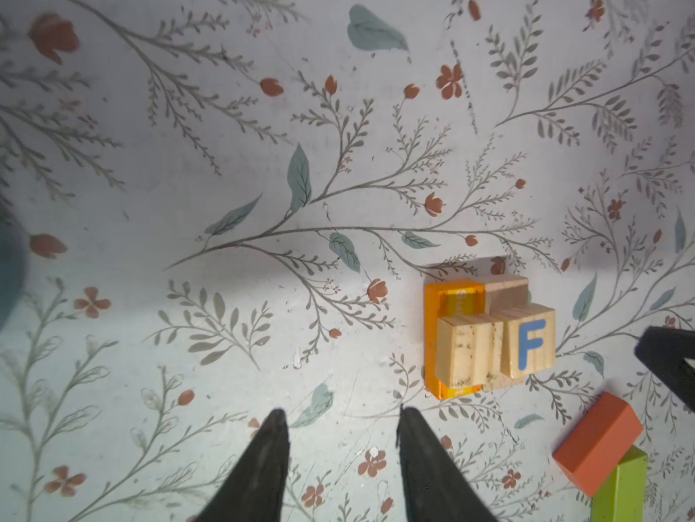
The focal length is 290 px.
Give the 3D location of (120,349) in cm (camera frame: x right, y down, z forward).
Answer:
(-10.0, 3.7, 13.0)

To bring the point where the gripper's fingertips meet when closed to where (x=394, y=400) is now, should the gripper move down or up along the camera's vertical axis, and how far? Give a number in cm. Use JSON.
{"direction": "down", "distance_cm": 2.5}

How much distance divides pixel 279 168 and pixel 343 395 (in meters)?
0.115

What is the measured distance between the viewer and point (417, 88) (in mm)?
151

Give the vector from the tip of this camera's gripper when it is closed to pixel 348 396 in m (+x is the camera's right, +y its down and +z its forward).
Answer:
(0.001, 0.019, 0.067)

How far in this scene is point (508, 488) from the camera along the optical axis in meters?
0.202

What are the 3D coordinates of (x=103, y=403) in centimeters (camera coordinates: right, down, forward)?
(-10.8, 5.9, 13.1)

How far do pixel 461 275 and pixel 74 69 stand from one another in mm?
198

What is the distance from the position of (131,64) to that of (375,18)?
0.360 ft

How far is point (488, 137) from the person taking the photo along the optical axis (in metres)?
0.165

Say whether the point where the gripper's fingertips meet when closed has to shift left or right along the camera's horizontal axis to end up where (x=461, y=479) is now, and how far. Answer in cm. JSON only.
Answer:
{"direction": "right", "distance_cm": 2.6}

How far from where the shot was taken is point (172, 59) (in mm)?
122

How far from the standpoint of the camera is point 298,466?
0.520 ft

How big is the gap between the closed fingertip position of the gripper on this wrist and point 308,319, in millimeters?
63

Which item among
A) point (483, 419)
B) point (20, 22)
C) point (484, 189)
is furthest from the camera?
point (483, 419)

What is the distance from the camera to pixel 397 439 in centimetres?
17.3

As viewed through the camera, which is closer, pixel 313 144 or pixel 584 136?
pixel 313 144

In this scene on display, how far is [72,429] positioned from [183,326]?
61mm

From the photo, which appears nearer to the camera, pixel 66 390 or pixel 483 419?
pixel 66 390

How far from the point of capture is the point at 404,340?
16.7 cm

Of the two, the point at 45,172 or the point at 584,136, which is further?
the point at 584,136

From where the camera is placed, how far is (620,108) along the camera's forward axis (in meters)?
0.188

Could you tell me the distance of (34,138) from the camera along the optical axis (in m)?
0.113

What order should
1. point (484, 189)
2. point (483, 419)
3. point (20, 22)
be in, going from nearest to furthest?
point (20, 22)
point (484, 189)
point (483, 419)

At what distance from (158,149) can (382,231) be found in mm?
107

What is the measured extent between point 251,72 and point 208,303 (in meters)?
0.099

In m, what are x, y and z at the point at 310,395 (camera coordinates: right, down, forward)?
(-0.020, 0.066, 0.156)
